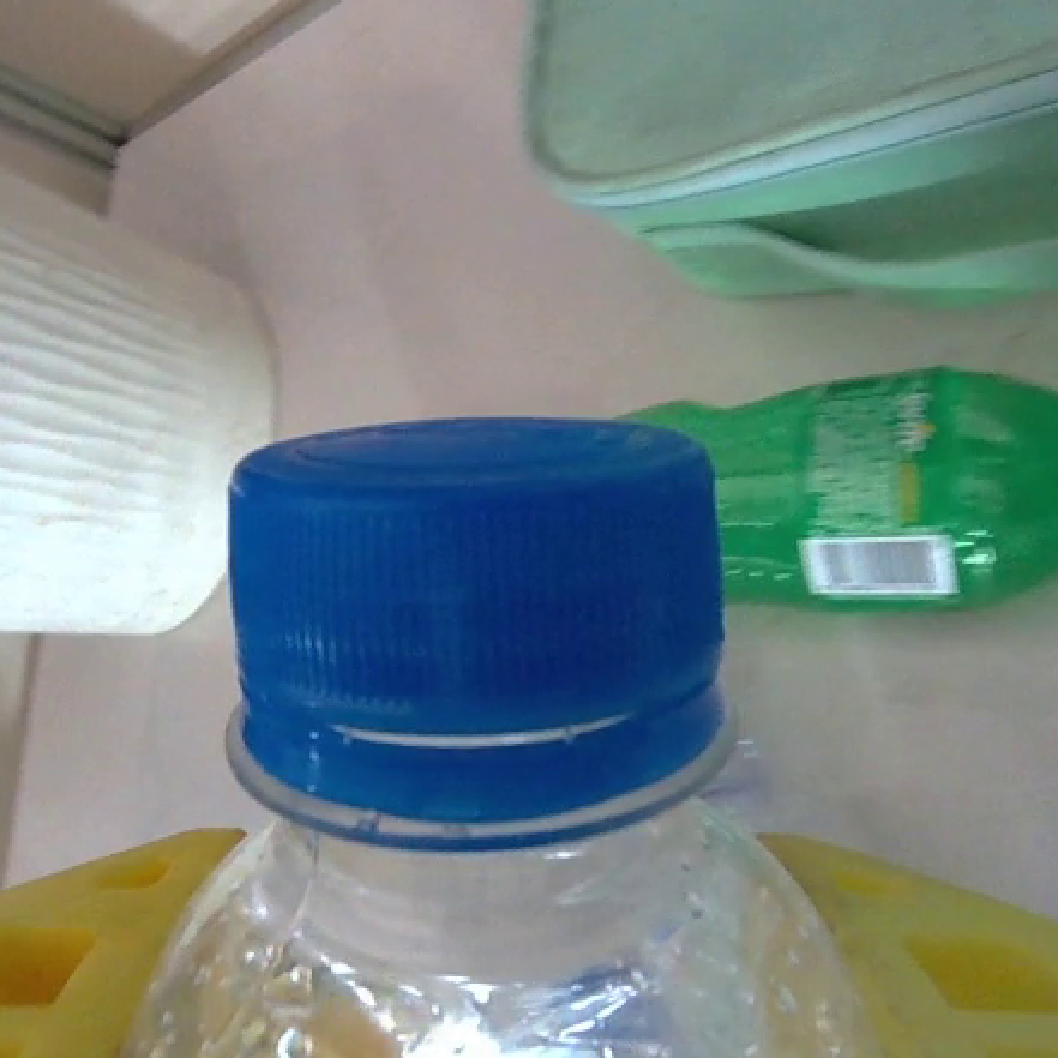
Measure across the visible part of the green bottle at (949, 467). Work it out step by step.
Real span ≈ 5.5 cm
Opposite edges: (946, 368), (954, 605)
Span in the image = sqrt((954 - 946)^2 + (605 - 368)^2) = 237 px
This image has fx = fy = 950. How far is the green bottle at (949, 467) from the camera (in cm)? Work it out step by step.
Distance from the camera = focal length * real span / span in the image = 950 * 5.5 / 237 = 22.0 cm
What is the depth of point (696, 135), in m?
0.227
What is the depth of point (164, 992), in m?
0.066
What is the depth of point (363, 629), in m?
0.069
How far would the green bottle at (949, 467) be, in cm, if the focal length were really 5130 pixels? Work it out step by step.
Distance from the camera = focal length * real span / span in the image = 5130 * 5.5 / 237 = 119.1 cm
